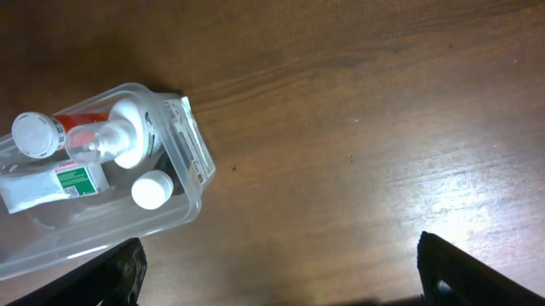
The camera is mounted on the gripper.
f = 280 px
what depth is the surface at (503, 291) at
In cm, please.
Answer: 6.1 centimeters
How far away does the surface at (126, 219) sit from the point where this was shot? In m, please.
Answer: 0.377 meters
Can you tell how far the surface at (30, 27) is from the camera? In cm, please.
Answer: 32.7 centimeters
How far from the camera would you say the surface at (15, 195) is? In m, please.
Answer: 0.337 meters
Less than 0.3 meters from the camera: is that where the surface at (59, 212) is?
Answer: no
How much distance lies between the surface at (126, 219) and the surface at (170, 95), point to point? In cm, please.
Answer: 19.5 centimeters
